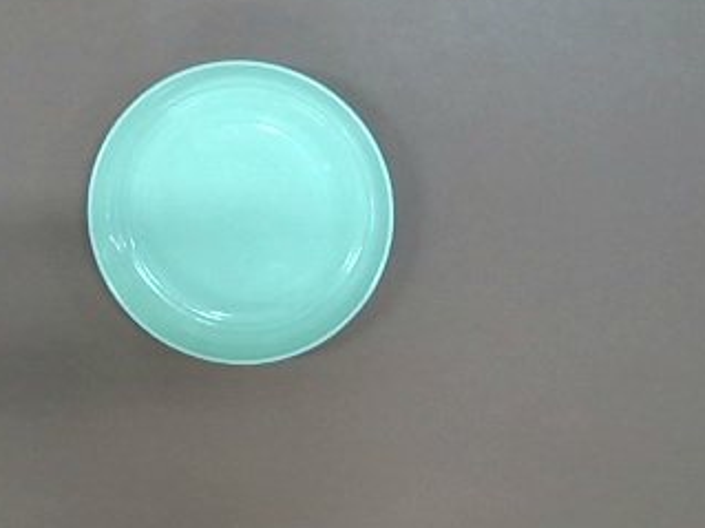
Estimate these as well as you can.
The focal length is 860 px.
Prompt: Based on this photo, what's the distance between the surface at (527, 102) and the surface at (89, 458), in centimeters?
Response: Close to 39.3 centimeters.

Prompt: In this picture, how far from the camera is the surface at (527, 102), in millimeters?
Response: It's about 565 millimeters away.

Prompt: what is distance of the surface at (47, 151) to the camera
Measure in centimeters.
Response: 56.4 centimeters or so.

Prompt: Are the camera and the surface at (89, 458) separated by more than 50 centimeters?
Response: yes

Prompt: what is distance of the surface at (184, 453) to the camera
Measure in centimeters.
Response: Estimated at 60.8 centimeters.

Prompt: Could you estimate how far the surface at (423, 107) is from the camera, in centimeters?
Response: 56.4 centimeters.

